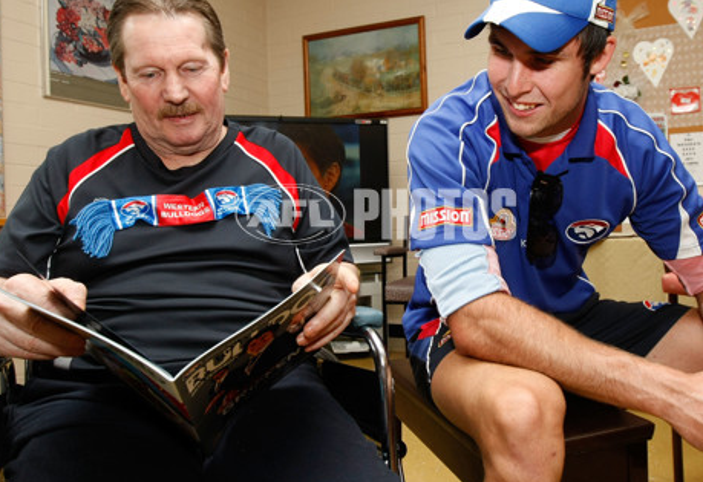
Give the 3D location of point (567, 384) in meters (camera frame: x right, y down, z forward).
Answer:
(0.35, 0.23, 0.93)

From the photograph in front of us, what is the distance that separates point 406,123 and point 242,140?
297 centimetres

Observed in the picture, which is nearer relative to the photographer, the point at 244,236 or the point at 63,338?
the point at 63,338

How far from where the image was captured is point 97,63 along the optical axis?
313 centimetres

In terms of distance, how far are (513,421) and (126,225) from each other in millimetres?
771

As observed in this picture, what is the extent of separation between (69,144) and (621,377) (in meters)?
1.12

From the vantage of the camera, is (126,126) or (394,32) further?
(394,32)

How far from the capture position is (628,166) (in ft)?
3.85

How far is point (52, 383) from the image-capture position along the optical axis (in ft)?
3.52

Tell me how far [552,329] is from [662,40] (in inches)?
123

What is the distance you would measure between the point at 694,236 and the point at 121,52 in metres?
1.25

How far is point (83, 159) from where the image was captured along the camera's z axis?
1173mm

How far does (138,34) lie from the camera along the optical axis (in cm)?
114

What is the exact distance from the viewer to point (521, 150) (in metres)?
1.17

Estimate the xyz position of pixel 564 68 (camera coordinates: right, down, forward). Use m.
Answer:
(0.41, -0.34, 1.09)

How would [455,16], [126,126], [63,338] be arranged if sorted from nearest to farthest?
[63,338]
[126,126]
[455,16]

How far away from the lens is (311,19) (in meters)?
4.38

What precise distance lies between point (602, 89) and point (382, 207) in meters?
2.71

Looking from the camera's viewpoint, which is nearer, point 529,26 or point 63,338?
point 63,338

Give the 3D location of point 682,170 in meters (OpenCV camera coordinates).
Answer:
(0.72, -0.15, 1.22)

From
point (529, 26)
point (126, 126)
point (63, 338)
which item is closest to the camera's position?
point (63, 338)

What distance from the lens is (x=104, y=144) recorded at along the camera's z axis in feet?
3.96

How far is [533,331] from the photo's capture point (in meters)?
0.95
